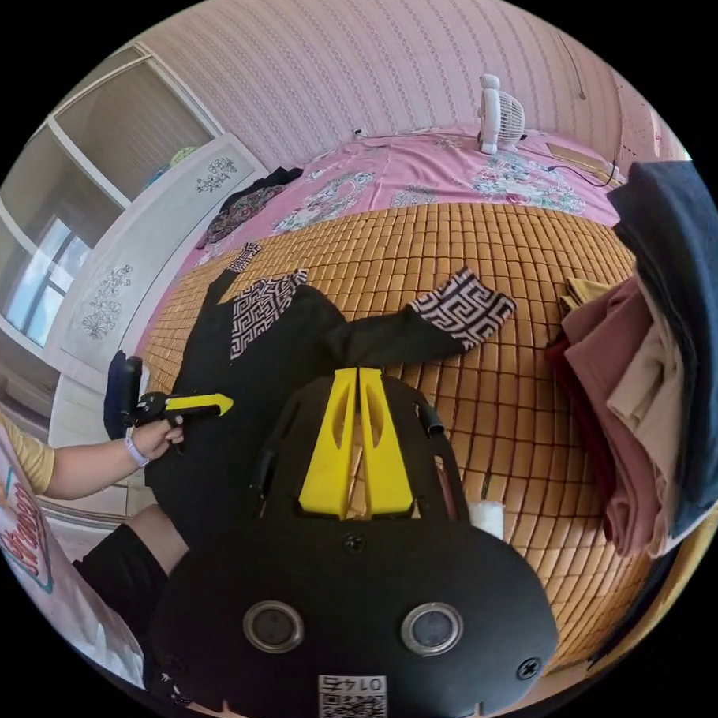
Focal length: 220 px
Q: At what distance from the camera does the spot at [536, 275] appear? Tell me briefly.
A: That's 0.268 metres.
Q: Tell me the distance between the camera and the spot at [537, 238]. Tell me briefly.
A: Maybe 0.294 metres.
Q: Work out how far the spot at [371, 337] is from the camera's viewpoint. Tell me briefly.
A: The depth is 0.299 metres.
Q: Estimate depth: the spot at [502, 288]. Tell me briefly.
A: Roughly 0.281 metres from the viewpoint.
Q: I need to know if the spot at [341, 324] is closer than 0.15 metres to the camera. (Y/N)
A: N.
